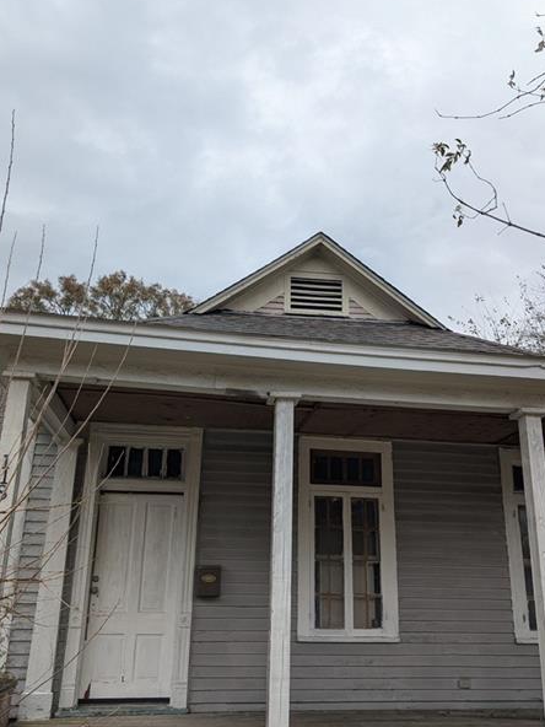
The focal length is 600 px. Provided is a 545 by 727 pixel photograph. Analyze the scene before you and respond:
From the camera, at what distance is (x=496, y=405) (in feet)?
14.5

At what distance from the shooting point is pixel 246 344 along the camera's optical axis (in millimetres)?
4016

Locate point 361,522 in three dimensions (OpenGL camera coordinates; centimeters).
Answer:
(85, -152, -566)

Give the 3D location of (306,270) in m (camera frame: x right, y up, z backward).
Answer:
(0.40, 1.09, -7.19)

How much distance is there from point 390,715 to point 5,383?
409 cm

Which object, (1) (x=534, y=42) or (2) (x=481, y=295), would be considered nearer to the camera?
(1) (x=534, y=42)

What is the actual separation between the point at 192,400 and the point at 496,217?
9.67 ft

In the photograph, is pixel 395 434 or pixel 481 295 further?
pixel 481 295

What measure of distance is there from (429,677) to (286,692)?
7.86ft

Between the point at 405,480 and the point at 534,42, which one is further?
the point at 405,480

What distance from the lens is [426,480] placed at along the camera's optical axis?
585 centimetres

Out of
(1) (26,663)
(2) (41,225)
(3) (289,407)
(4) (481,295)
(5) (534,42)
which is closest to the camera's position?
(5) (534,42)

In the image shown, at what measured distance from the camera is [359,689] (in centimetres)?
514

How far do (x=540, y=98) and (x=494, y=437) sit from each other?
4.06 meters

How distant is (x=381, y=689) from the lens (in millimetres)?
5175

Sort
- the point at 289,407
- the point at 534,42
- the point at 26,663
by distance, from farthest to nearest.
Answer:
the point at 26,663, the point at 289,407, the point at 534,42

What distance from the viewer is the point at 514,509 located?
5896 millimetres

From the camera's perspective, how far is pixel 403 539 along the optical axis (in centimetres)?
563

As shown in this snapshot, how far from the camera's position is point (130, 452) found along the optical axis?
5622mm

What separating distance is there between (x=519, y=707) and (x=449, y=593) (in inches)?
45.7

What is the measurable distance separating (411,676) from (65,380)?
155 inches

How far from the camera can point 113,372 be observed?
4.08 m

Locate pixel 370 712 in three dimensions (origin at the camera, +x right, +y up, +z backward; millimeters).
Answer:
(841, -3015, -5038)
